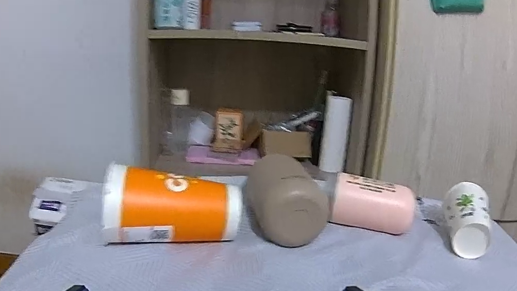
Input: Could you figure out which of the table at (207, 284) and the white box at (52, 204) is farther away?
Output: the white box
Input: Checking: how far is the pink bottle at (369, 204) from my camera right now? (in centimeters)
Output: 42.9 cm
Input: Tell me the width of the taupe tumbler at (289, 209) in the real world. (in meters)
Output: 0.082 m
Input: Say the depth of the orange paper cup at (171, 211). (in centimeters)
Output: 38.2 cm
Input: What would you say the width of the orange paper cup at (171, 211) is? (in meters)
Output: 0.071 m
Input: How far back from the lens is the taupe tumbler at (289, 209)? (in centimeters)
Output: 38.9 cm
